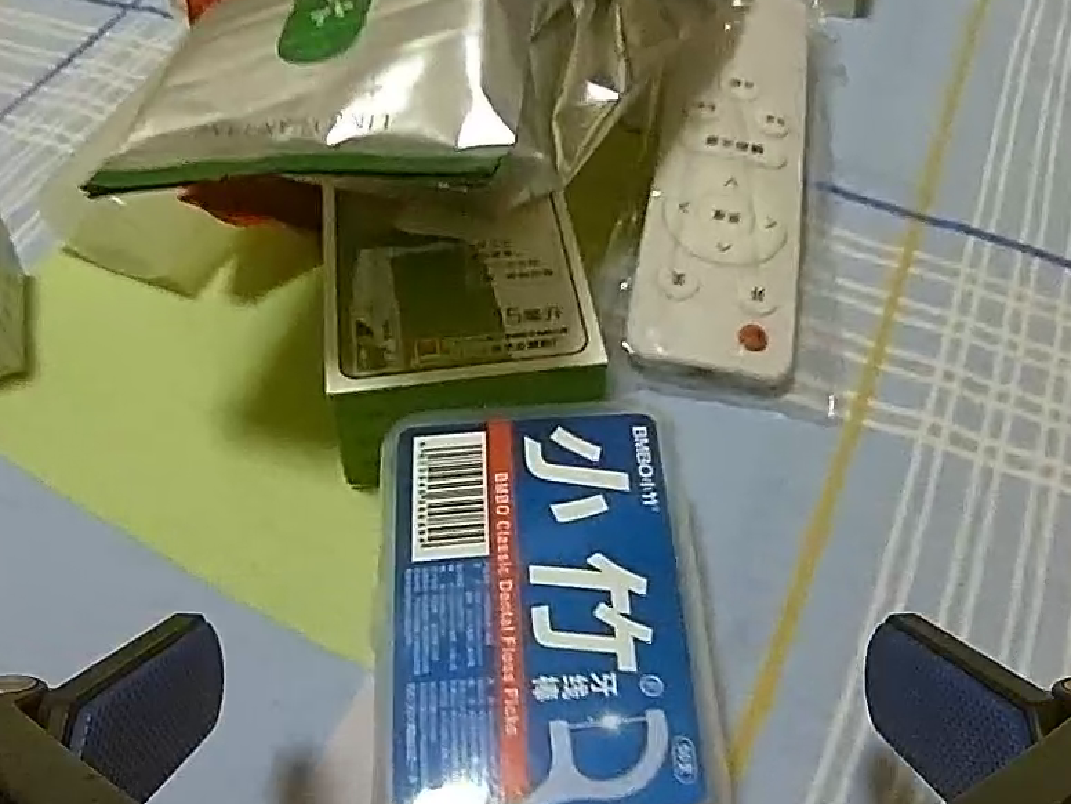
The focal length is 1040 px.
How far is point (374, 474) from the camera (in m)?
0.216
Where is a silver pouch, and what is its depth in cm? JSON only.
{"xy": [370, 40], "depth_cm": 17.5}
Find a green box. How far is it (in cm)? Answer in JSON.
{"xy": [453, 303], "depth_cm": 21.0}
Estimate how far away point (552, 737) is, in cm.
15.2
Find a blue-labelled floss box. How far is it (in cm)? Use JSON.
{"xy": [558, 636], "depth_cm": 16.3}
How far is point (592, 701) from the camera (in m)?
0.156
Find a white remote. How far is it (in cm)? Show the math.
Location: (729, 191)
Edge pixels: (654, 176), (805, 191)
Apparent size = sqrt((805 - 654)**2 + (191 - 176)**2) = 152 px
Real size ~ 3.9 cm
Distance = focal length * real size / apparent size = 1040 * 3.9 / 152 = 26.7 cm
